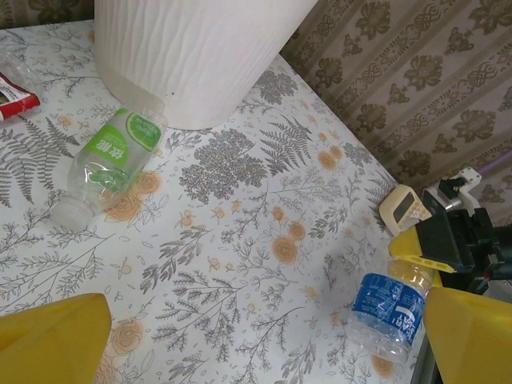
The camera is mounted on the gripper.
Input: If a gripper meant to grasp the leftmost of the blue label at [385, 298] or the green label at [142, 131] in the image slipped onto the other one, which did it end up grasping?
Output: The blue label
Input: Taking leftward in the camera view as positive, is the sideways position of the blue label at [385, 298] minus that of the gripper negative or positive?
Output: Negative
